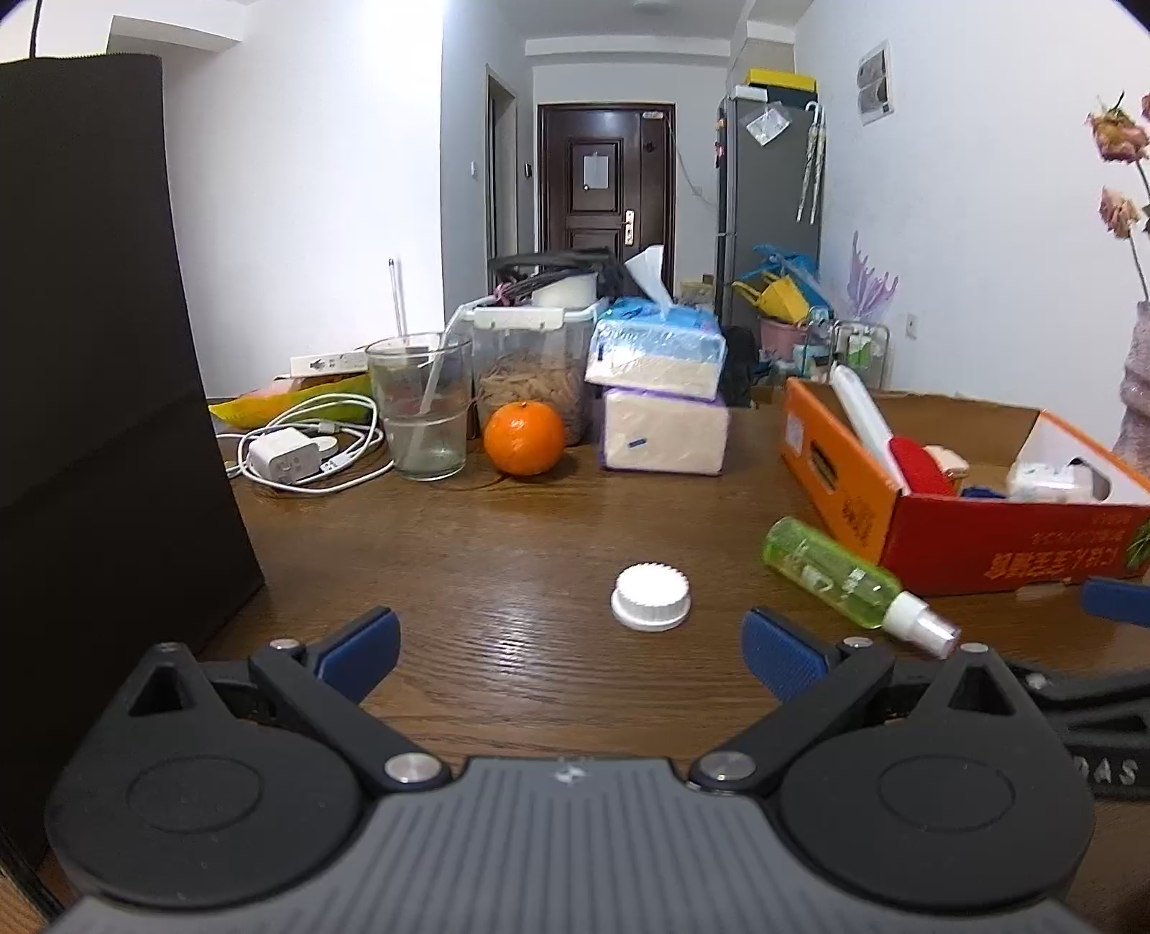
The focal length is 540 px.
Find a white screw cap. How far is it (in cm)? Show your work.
Location: (650, 598)
Endpoints: (610, 597), (691, 597)
Span in the image = 691 - 610 = 81 px
Real span: about 4.3 cm
Distance from the camera = focal length * real span / span in the image = 540 * 4.3 / 81 = 28.7 cm
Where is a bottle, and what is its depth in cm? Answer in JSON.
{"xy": [834, 575], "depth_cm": 26.7}
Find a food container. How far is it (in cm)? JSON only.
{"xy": [532, 358], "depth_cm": 45.5}
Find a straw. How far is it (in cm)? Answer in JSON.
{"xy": [434, 373], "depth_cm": 38.5}
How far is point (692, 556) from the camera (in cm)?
33.0
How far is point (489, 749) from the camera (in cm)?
20.1
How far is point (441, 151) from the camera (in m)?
2.278
